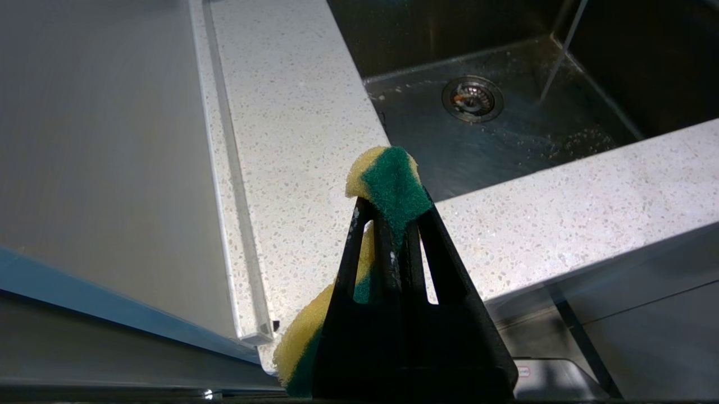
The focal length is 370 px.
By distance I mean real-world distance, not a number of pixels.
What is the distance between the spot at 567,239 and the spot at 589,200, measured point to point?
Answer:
0.053 meters
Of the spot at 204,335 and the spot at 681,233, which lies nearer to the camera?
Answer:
The spot at 204,335
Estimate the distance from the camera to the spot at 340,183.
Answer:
0.368 meters
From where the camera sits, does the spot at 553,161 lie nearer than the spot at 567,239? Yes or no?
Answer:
No
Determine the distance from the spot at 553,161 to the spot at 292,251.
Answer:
0.508 meters
